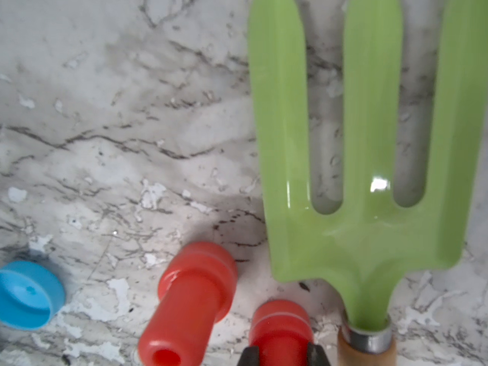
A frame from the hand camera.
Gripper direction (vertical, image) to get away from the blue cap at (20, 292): down.
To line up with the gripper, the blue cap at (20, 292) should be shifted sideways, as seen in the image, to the right.
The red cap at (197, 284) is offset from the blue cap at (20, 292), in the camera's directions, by 80 millimeters to the right, 9 millimeters up and 24 millimeters back.
